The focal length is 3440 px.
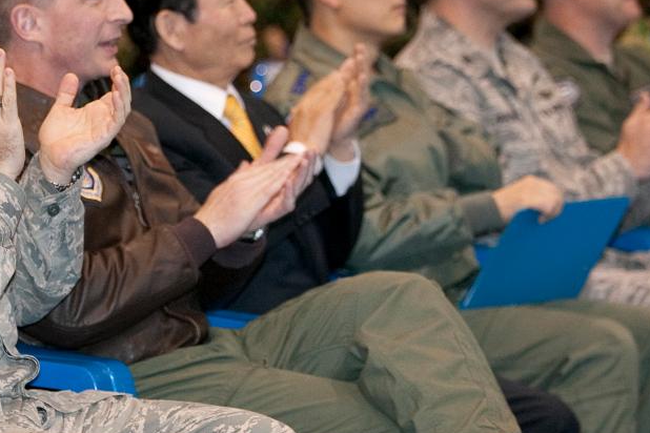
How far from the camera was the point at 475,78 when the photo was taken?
25.2 ft

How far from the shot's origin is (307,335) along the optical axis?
5.97 meters

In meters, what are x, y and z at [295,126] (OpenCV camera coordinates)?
(-0.06, -0.17, 6.44)

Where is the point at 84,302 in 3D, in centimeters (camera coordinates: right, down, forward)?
(-38, 14, 544)

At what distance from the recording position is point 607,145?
823 centimetres

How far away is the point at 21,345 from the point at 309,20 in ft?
6.88

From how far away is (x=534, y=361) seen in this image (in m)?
6.58

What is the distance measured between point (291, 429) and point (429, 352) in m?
0.37

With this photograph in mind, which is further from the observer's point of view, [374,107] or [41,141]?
[374,107]

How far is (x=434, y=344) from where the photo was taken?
565 cm

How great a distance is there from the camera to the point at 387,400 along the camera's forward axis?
563 cm

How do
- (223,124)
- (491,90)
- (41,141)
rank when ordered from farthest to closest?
1. (491,90)
2. (223,124)
3. (41,141)

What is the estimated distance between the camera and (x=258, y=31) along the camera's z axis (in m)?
11.6

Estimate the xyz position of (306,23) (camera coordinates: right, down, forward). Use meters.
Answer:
(-0.04, -0.43, 7.71)

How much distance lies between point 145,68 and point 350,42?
762 mm

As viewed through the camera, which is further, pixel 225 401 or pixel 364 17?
pixel 364 17

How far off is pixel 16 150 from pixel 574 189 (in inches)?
100

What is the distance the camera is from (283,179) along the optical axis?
18.8ft

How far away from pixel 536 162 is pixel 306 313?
1696 mm

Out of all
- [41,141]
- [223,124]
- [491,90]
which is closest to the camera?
[41,141]

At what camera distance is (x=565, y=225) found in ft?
21.8

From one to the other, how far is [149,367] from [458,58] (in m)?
2.16
